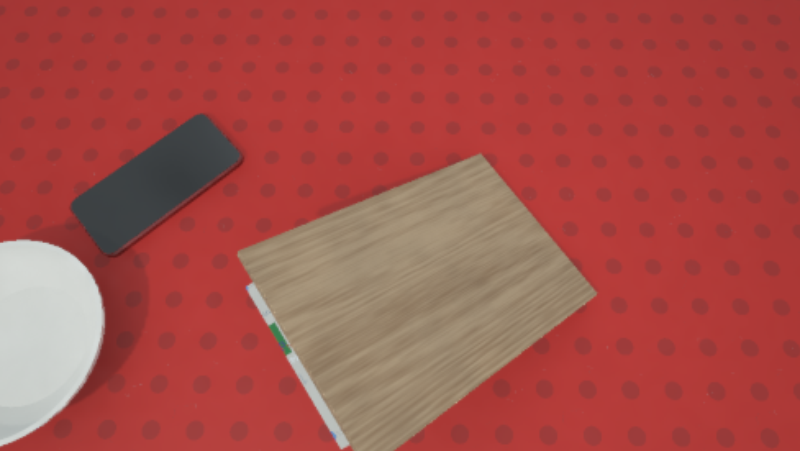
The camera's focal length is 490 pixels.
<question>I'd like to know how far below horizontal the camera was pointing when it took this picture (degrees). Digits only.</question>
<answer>69</answer>
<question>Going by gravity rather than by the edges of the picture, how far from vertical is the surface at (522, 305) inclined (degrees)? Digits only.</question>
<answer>68</answer>
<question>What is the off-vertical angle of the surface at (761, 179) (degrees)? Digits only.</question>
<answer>90</answer>
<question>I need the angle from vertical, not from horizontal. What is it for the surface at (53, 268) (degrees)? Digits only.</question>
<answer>43</answer>
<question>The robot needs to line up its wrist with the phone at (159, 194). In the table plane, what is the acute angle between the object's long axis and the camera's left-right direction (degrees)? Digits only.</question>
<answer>42</answer>
